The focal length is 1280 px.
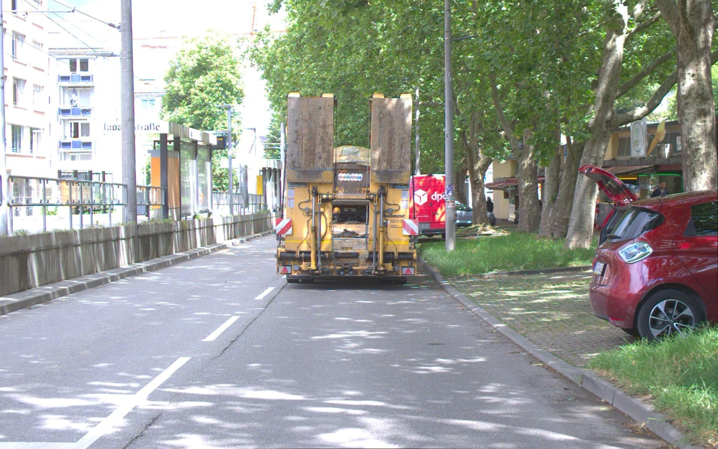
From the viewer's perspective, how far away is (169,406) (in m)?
9.89

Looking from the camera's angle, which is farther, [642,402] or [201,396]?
[201,396]

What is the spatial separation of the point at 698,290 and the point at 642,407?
3.63 metres

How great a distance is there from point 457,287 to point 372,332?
8002 mm

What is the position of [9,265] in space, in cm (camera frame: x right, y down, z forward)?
(-496, 65, 1829)

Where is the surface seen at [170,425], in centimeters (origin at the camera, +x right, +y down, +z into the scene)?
(-131, 144, 903)

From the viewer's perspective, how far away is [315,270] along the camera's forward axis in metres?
22.7

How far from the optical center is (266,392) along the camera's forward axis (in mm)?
10679

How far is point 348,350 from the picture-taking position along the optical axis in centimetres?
1376

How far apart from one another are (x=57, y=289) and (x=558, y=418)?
12.1 m

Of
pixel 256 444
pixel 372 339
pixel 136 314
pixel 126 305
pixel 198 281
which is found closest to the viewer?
pixel 256 444

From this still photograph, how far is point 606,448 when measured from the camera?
8351 mm

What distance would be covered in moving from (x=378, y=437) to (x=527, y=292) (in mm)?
13014

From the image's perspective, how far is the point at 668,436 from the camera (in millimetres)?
8613

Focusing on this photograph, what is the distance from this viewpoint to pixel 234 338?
48.5ft

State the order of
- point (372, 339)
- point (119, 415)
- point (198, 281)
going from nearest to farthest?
point (119, 415)
point (372, 339)
point (198, 281)

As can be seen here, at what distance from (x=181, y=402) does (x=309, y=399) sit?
3.33ft

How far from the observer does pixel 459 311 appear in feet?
61.2

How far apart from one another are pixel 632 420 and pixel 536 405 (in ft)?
3.02

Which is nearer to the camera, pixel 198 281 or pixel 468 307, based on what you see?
pixel 468 307

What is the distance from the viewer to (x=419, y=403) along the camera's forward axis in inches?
404

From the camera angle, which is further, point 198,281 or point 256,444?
point 198,281

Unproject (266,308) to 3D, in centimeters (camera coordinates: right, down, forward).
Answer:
(-132, 129, 1885)
